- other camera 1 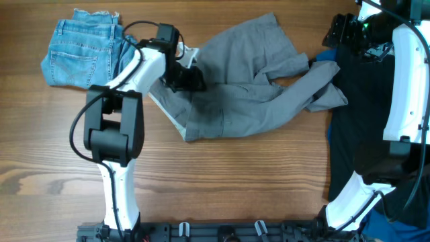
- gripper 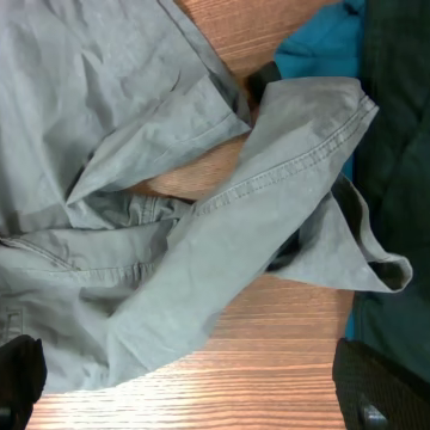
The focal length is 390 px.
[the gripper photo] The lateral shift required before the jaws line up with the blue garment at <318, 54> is 9.5 cm right.
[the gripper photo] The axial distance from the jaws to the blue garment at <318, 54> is 24.0 cm.
